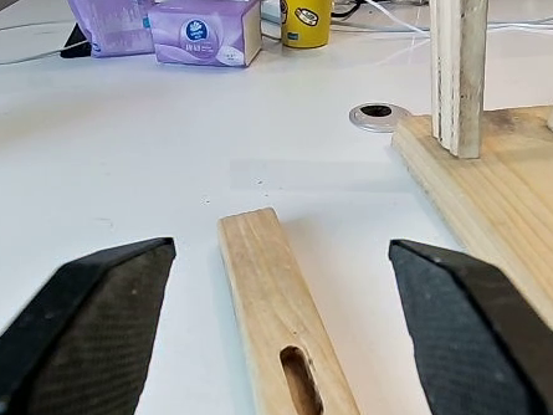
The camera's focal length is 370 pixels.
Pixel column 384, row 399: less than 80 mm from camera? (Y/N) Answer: N
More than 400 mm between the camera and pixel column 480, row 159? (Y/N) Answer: N
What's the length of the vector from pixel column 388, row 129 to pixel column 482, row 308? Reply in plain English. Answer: I'd say 287 mm.
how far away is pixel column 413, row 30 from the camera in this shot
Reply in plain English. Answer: Estimated at 580 mm.
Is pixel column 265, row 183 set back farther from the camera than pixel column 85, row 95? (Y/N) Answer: N
